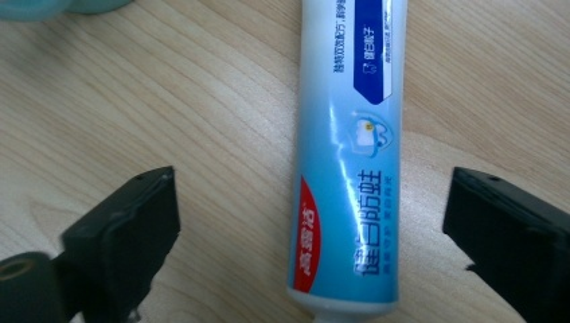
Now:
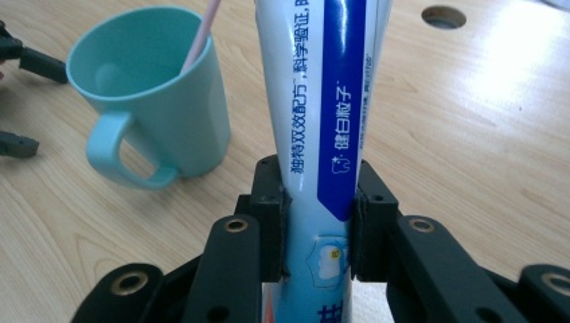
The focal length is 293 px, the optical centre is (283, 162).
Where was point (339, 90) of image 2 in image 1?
moved
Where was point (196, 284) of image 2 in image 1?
on the gripper
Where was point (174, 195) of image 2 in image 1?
[73, 42]
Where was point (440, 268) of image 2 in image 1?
on the gripper
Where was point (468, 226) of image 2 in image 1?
[541, 90]
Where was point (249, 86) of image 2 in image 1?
out of view
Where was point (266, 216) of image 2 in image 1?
on the gripper
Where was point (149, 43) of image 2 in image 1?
out of view
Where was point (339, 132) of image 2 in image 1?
moved
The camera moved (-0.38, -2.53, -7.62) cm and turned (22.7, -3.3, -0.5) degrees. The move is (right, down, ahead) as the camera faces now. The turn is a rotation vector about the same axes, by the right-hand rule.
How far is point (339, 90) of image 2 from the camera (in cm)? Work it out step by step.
Match in image 1: it moved, so can't triangulate
Depth by eye ≈ 7.4 cm
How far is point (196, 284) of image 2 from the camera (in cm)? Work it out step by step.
Match in image 1: it moves with the camera, so can't triangulate
Depth by eye ≈ 5.2 cm
